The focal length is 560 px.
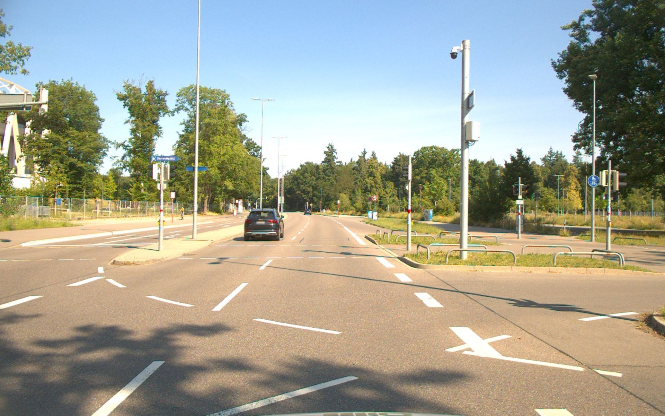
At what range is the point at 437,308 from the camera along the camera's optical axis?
28.4 feet

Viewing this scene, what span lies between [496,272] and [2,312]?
1056cm

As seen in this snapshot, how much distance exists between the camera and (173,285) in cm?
1131

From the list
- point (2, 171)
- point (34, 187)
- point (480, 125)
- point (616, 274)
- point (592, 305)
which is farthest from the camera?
point (34, 187)

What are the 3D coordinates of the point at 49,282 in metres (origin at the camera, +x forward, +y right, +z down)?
(12.01, -6.18, 1.58)

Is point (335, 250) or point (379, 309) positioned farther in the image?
point (335, 250)

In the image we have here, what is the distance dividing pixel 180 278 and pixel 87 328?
514 centimetres

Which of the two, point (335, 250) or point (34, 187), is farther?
point (34, 187)

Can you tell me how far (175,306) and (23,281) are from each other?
18.0 feet

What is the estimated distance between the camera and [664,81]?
106 feet

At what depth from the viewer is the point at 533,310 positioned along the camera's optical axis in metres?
8.41

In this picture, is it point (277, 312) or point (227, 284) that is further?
point (227, 284)

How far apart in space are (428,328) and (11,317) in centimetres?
589

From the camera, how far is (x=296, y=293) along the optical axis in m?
10.1

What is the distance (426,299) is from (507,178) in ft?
135

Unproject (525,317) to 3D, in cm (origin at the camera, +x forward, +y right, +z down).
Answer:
(788, 264, 152)

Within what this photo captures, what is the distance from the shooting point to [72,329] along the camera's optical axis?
23.4 ft

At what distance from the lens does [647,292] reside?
11.0m

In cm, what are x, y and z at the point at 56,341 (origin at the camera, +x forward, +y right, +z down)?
(644, -324, 151)

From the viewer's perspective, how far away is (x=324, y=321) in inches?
302

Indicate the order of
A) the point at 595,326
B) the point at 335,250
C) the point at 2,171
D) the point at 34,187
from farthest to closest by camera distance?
the point at 34,187, the point at 2,171, the point at 335,250, the point at 595,326

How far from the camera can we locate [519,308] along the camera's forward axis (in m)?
8.64

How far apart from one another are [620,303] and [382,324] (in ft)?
15.7
